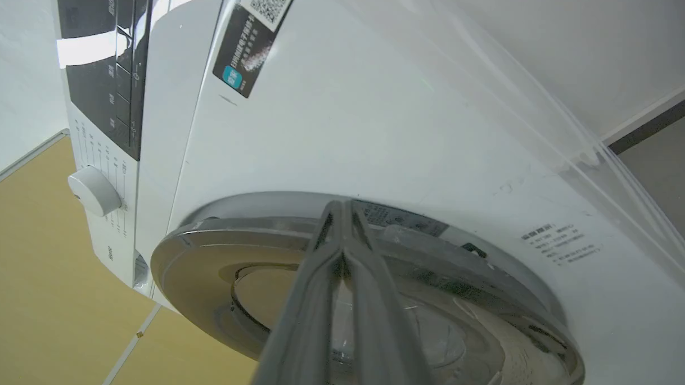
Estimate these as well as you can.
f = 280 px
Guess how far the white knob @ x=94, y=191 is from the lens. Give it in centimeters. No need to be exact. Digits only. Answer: 31
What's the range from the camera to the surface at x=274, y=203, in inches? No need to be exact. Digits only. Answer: 9
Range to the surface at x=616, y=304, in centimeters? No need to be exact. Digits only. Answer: 22
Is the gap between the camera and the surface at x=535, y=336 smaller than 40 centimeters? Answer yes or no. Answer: Yes.
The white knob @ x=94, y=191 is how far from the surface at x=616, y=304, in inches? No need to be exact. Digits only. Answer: 21
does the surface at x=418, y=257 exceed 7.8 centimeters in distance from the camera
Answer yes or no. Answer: Yes.
